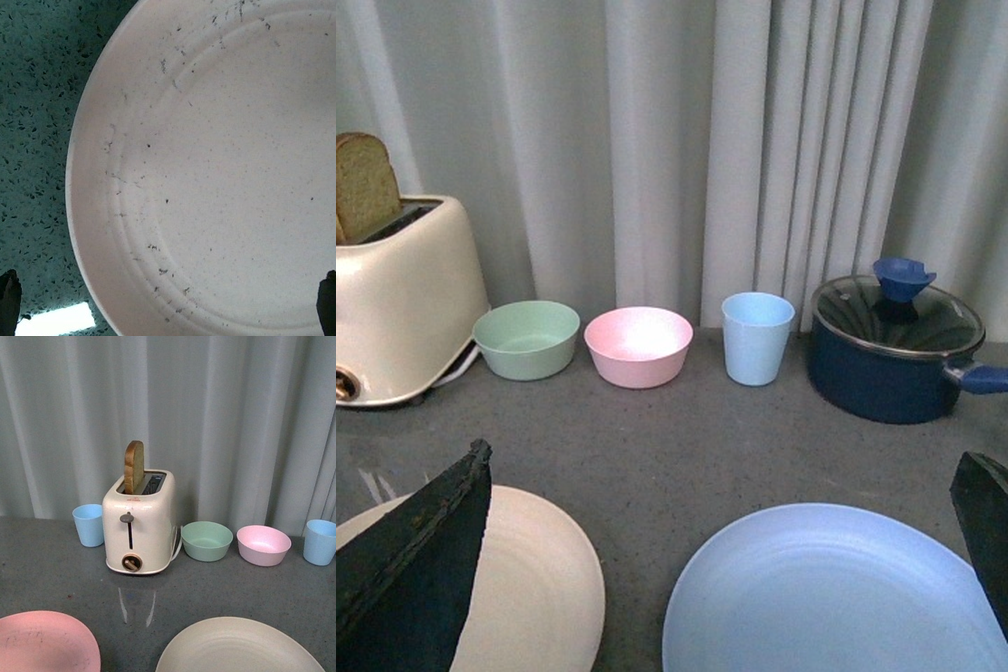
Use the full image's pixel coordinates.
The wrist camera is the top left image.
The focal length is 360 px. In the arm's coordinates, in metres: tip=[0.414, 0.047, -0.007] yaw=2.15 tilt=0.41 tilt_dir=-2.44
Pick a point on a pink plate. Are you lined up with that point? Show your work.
Pink plate: at (263, 194)
Going straight down, the gripper lands at: (159, 231)
Offset right in the image ≈ 0.050 m
Offset up in the image ≈ 0.020 m
Image right, in the arm's axes = (cos(yaw), sin(yaw)) = (cos(2.15), sin(2.15)) = (-0.547, 0.837)
Image up, in the arm's axes = (-sin(yaw), cos(yaw)) = (-0.837, -0.547)
Move = offset right × image right + offset up × image up = 0.050 × (-0.547, 0.837) + 0.020 × (-0.837, -0.547) = (-0.044, 0.031) m
Goal = tip + move = (0.414, 0.047) + (-0.044, 0.031) = (0.370, 0.078) m
Length of the move = √((-0.044)² + 0.031²) = 0.054 m
Lined up (within 0.02 m)? 0.054 ≥ 0.02, so no
